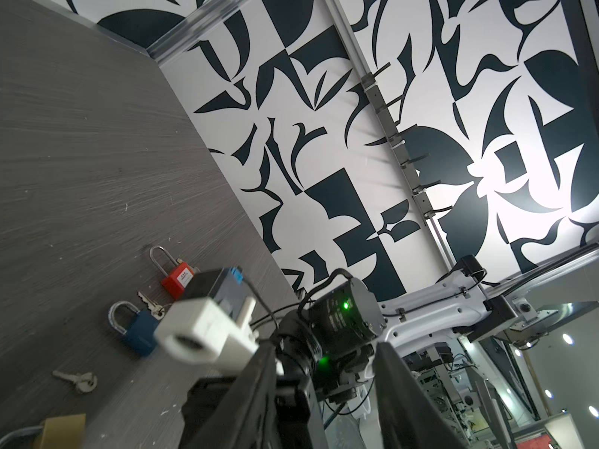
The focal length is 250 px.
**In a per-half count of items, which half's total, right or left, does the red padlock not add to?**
Right.

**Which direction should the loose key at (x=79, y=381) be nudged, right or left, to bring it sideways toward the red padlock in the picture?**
Right.

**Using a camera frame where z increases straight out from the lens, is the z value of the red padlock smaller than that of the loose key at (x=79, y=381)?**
No.

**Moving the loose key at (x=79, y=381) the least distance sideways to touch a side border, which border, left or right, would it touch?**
Left.

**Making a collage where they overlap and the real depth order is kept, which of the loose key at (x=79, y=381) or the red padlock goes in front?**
The loose key.

